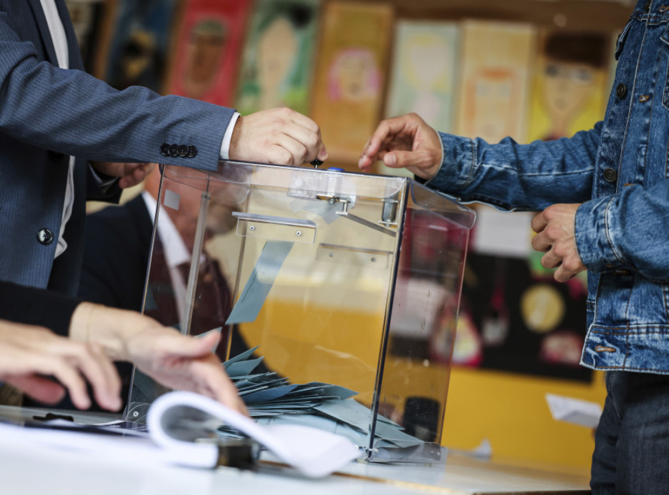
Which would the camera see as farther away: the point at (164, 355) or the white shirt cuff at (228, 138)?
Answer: the white shirt cuff at (228, 138)
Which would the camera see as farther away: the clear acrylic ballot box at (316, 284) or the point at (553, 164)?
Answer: the point at (553, 164)
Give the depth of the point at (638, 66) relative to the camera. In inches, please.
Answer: around 60.4 inches
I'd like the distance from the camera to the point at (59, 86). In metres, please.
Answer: around 1.441 metres
